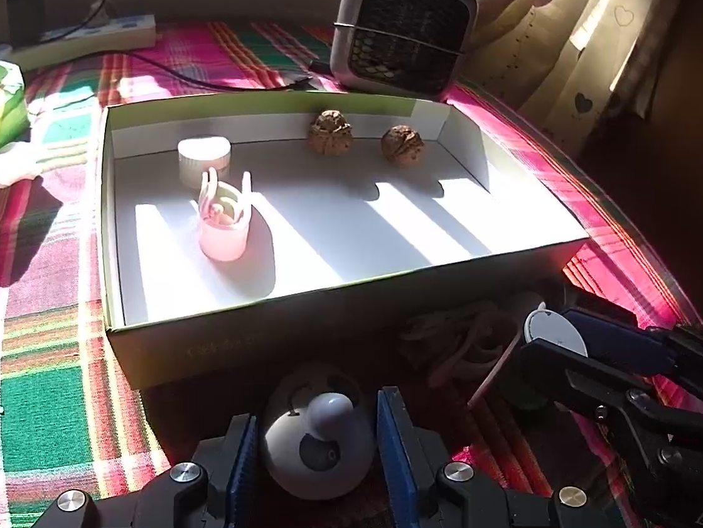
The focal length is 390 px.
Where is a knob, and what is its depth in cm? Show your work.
Location: (331, 414)
Edge pixels: (314, 397), (342, 424)
Size in pixels = sqrt((342 - 314)**2 + (424 - 397)**2) = 39 px
Physical size ~ 1.1 cm
Depth = focal length * physical size / size in pixels = 390 * 1.1 / 39 = 11.0 cm
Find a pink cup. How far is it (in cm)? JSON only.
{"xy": [224, 231], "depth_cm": 14.9}
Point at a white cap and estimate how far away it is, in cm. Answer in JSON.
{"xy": [205, 157], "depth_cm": 17.4}
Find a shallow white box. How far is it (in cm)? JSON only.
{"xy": [257, 325], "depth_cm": 11.6}
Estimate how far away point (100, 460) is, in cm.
10.4
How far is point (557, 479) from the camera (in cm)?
13.1
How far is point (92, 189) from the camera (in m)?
0.17
